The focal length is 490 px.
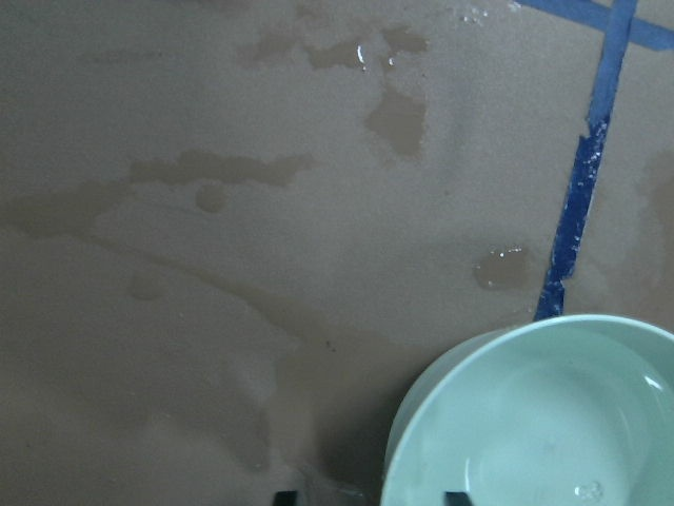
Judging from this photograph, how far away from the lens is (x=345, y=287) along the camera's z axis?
174 mm

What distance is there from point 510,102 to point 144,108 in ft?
0.43

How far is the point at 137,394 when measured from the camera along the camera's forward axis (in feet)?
0.55

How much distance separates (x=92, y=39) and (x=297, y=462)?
16.1 centimetres

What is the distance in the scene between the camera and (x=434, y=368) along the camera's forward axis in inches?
6.41

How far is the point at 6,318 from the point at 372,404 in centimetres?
12.7

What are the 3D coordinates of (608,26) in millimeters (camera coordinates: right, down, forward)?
(103, -87, 185)

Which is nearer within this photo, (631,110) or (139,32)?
(139,32)

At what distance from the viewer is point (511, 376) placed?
0.17 metres

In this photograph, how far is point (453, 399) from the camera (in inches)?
6.66

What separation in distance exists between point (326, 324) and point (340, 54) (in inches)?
3.76

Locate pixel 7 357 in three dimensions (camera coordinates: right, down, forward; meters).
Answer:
(-0.109, 0.034, 0.161)

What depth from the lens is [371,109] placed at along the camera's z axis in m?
0.17

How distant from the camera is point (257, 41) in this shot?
17.0 centimetres

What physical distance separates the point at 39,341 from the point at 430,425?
0.13m

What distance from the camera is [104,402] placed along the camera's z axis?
0.541ft

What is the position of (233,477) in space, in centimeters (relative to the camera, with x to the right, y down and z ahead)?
(-3.6, 7.7, 17.0)

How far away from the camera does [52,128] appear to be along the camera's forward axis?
0.533ft

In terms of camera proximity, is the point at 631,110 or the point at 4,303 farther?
the point at 631,110

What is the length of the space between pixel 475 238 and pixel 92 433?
0.15m
